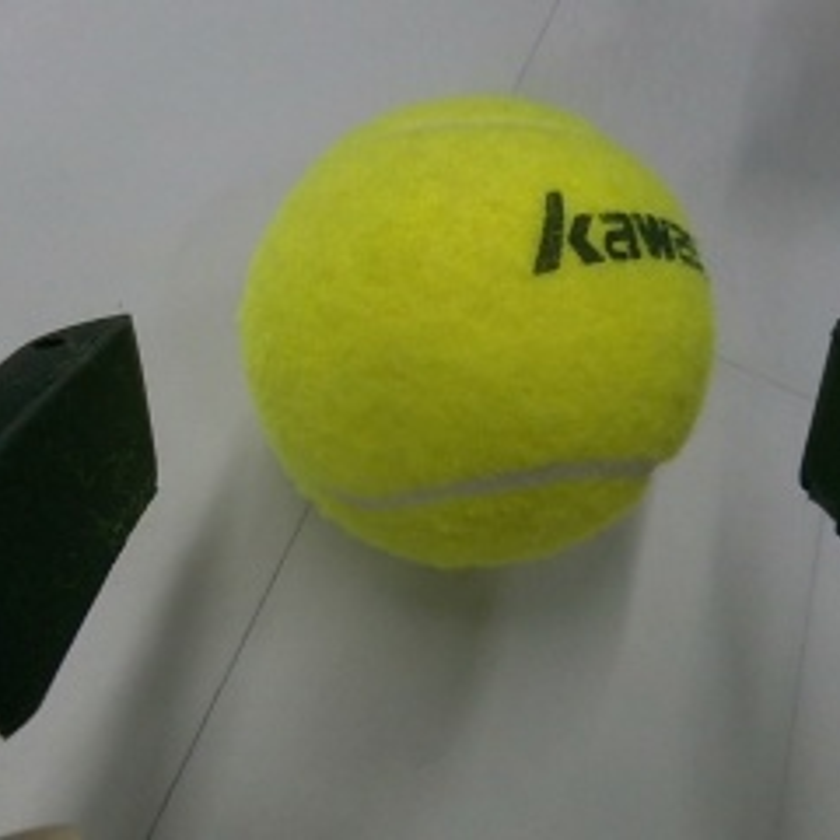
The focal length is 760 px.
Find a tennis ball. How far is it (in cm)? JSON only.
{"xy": [477, 309], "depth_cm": 8.1}
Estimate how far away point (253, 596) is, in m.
0.12
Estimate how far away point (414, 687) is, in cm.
12.3
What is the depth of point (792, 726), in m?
0.13
